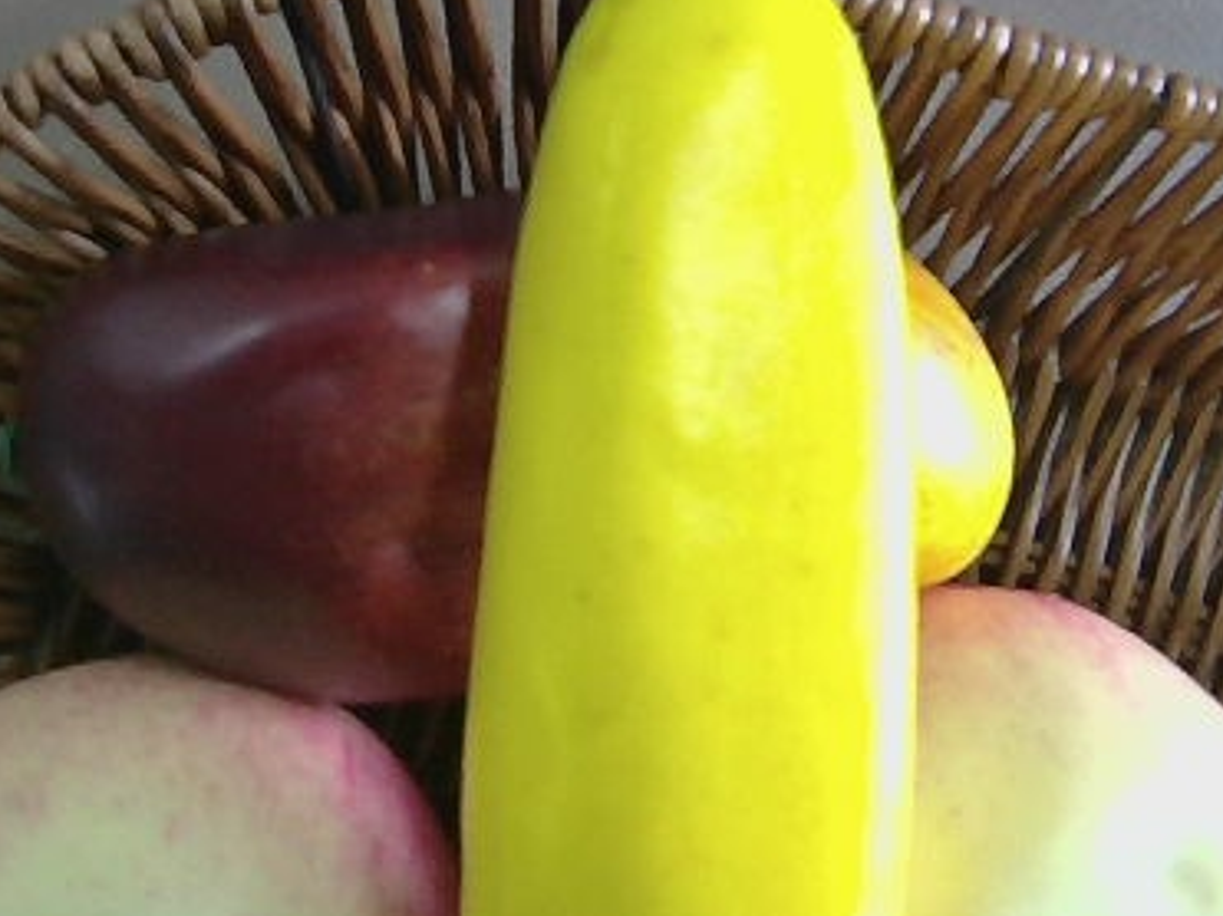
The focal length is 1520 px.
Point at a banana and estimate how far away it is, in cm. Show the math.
Position in the image: (693, 667)
Edge pixels: (493, 469), (912, 482)
Size in pixels = sqrt((912 - 493)**2 + (482 - 469)**2) = 419 px
Physical size ~ 3.7 cm
Distance from the camera = focal length * physical size / size in pixels = 1520 * 3.7 / 419 = 13.4 cm
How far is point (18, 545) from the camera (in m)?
0.212
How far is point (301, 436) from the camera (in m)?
0.164
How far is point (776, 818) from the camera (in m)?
0.126
